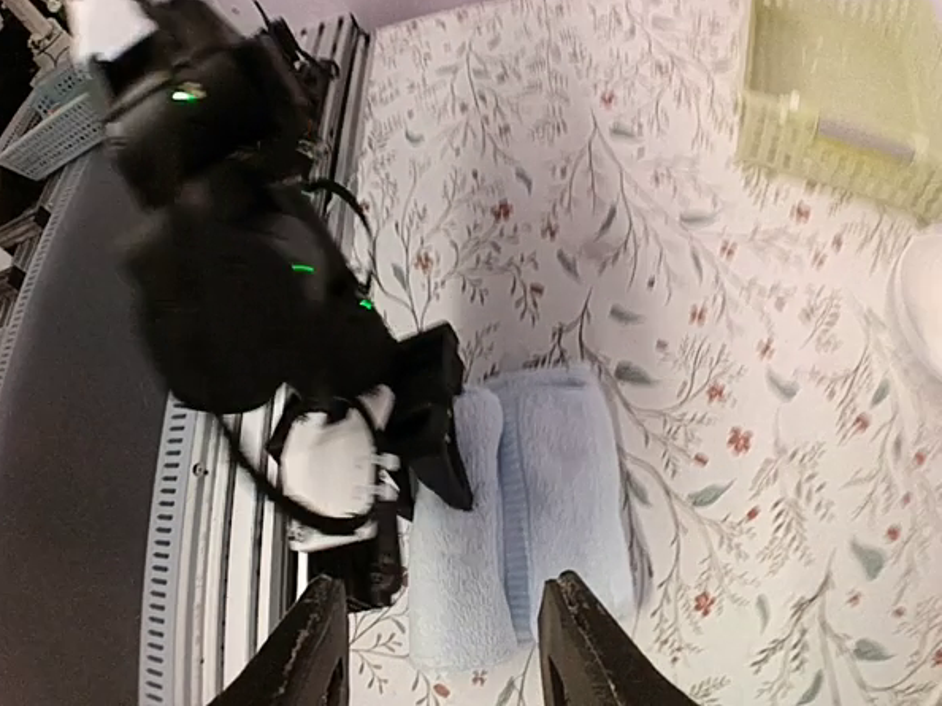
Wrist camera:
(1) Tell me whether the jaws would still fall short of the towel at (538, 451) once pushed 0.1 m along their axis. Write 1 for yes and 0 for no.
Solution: 1
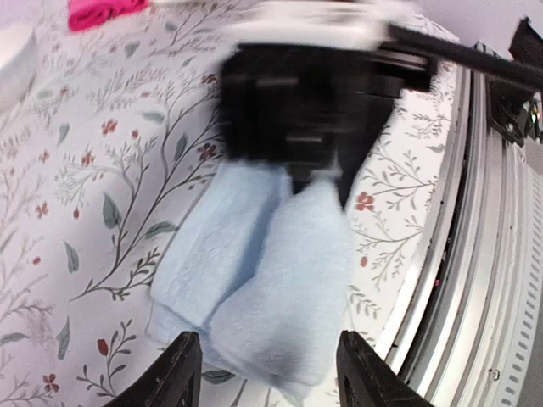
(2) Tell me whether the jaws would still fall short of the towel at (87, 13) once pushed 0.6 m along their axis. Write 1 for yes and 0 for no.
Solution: 0
